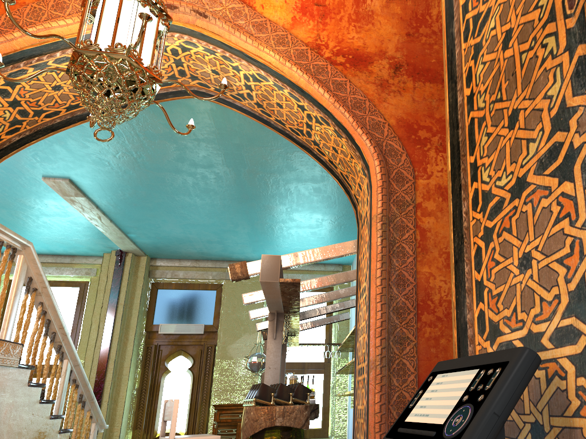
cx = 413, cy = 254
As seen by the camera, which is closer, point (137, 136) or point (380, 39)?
point (380, 39)

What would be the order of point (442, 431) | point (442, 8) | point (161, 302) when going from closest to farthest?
point (442, 431)
point (442, 8)
point (161, 302)

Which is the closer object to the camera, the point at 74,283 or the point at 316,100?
the point at 316,100

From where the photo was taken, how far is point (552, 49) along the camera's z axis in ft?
3.59

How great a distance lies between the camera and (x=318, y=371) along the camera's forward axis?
11.1 meters

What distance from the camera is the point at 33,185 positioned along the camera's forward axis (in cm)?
719

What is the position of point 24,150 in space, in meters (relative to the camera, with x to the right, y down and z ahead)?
(-4.95, -1.33, 6.22)

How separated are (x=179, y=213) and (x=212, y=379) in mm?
4128

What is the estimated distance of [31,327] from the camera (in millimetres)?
10145

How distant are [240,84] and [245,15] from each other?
28.4 inches

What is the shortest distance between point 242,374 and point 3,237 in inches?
245

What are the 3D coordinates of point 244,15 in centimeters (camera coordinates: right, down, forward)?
(-145, -204, 414)

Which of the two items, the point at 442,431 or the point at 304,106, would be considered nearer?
the point at 442,431

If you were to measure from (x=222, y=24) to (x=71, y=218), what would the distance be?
6.32m

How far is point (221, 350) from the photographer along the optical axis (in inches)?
421

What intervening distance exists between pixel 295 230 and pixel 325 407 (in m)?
4.21

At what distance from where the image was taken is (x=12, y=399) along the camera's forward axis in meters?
5.36

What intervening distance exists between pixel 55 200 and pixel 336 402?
261 inches

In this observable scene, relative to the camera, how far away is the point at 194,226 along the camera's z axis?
29.5 feet

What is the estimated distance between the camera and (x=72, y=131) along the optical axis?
19.1ft

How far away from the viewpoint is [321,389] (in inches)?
433

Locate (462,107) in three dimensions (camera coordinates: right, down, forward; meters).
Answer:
(0.17, -0.53, 1.74)

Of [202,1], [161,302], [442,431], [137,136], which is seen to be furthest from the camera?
[161,302]
